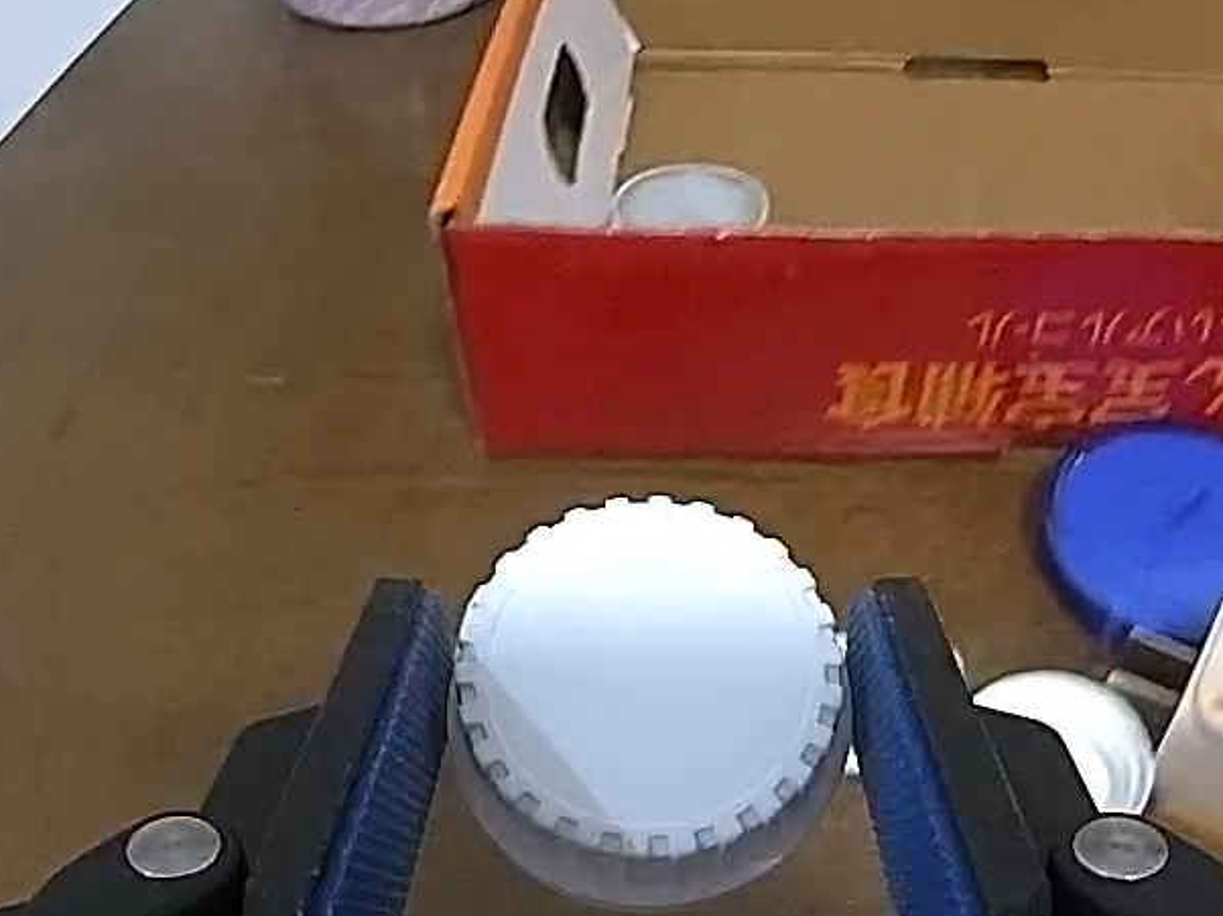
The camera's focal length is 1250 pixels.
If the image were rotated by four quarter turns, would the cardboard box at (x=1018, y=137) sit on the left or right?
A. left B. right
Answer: B
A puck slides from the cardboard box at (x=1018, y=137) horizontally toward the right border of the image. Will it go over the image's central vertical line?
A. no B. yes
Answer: A
